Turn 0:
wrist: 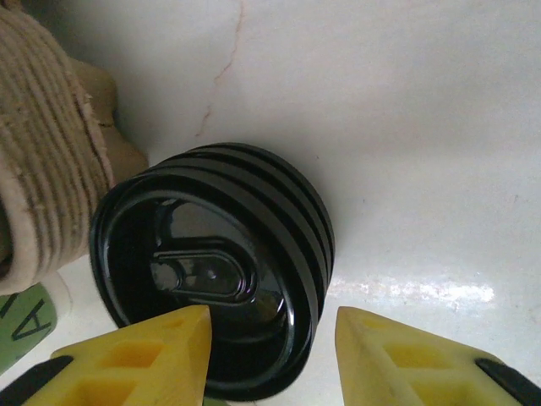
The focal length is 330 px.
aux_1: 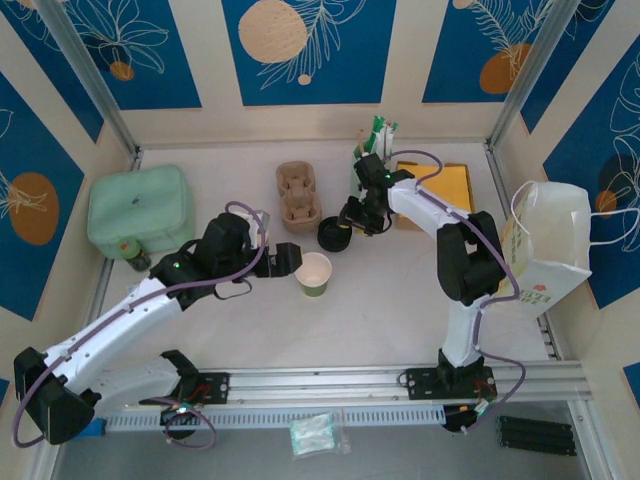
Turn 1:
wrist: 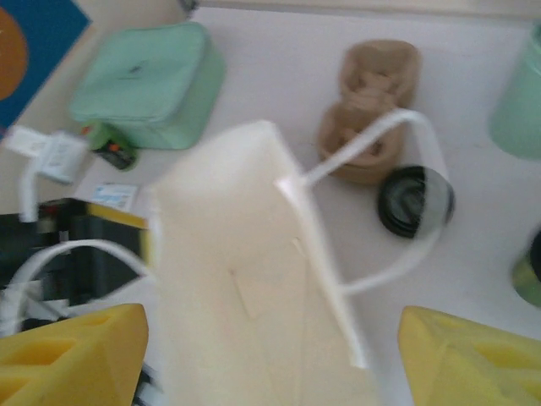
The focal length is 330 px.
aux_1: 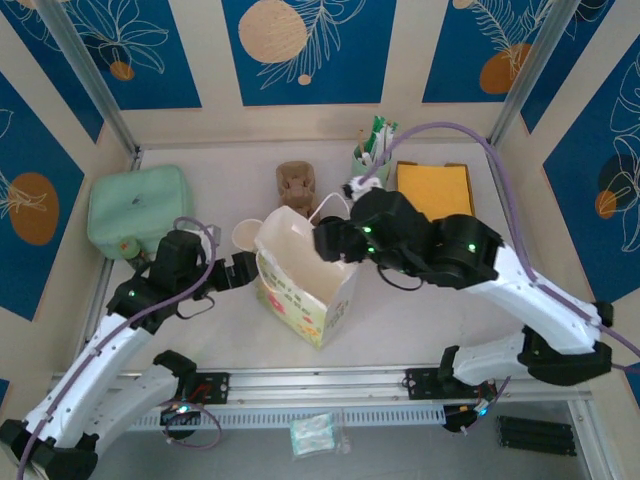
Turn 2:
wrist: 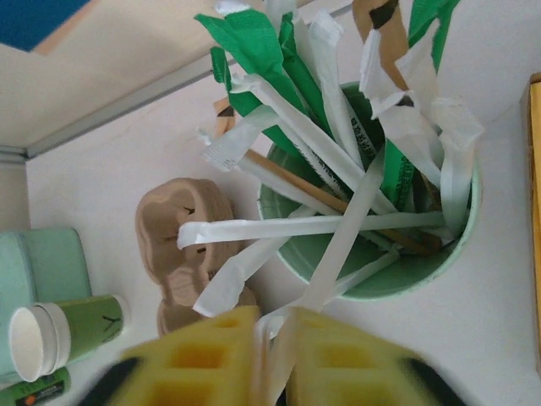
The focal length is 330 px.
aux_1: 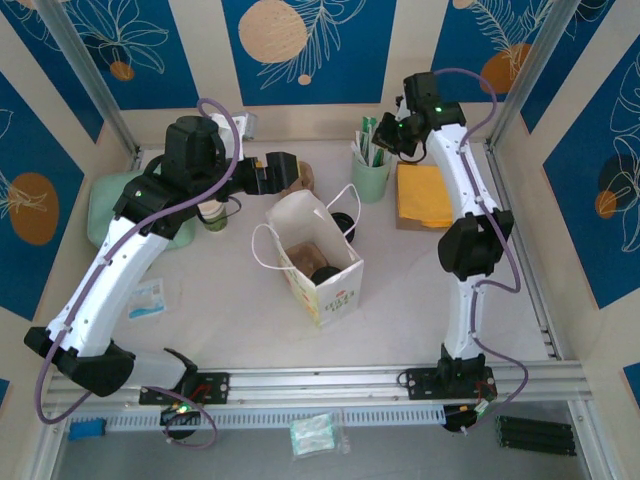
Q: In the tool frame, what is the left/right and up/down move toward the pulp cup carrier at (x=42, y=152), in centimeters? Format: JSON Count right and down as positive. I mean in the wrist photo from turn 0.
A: {"right_cm": -7.8, "down_cm": -3.8}
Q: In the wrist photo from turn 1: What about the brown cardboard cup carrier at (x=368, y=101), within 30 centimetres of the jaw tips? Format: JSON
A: {"result": false}
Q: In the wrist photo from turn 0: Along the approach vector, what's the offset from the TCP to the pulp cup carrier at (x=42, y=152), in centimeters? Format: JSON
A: {"result_cm": 3.7}
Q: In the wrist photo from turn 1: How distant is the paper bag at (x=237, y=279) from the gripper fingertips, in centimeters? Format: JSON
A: {"result_cm": 40.7}
